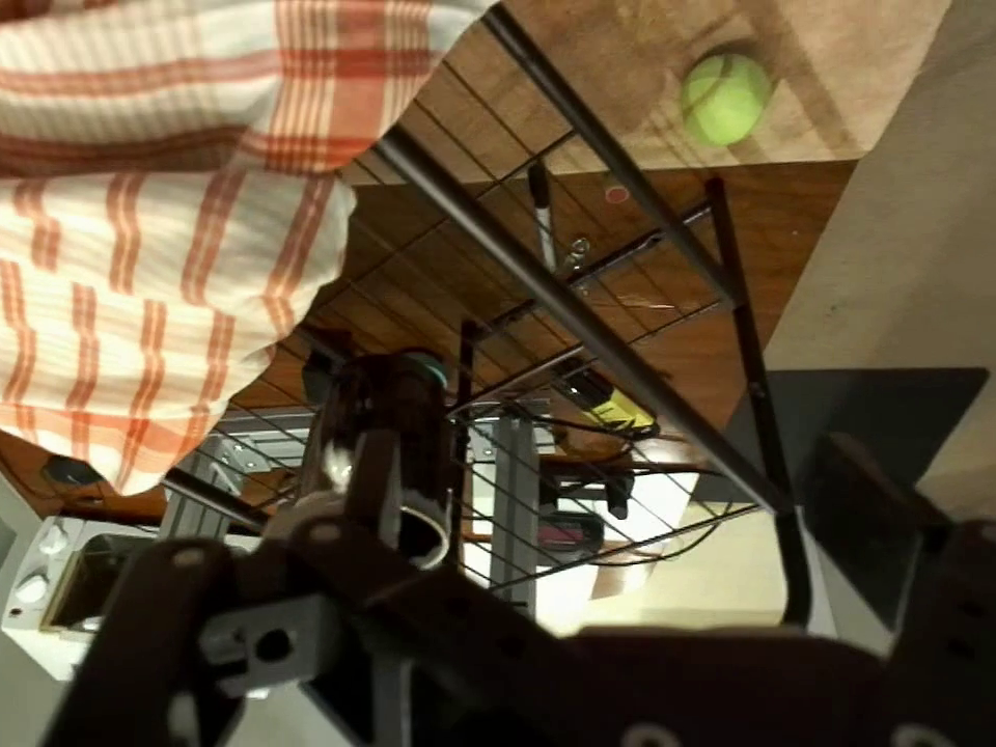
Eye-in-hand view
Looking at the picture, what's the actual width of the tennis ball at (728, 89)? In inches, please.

2.4 in

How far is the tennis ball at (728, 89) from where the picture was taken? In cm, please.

Somewhere near 54.6 cm.

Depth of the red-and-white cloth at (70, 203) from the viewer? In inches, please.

Around 10.0 in.

